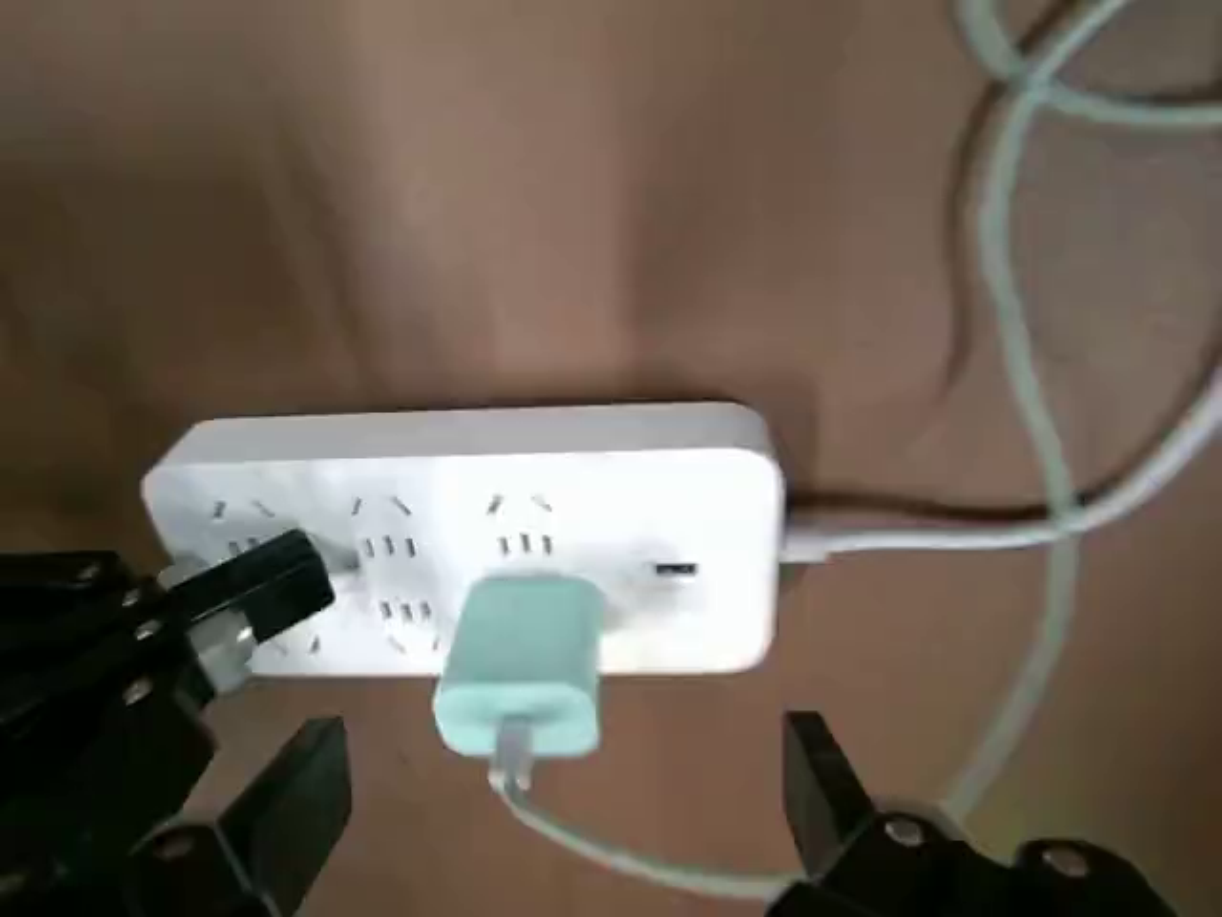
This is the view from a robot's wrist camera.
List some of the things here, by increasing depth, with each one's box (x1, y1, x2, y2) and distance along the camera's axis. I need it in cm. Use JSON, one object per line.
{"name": "mint green cable", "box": [957, 0, 1222, 130], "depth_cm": 17.1}
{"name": "mint green charger", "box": [433, 575, 603, 757], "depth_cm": 19.9}
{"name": "white power strip", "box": [143, 403, 783, 676], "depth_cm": 20.7}
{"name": "mint green cable", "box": [941, 0, 1130, 821], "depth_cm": 29.1}
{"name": "mint green cable", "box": [498, 781, 806, 902], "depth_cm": 36.2}

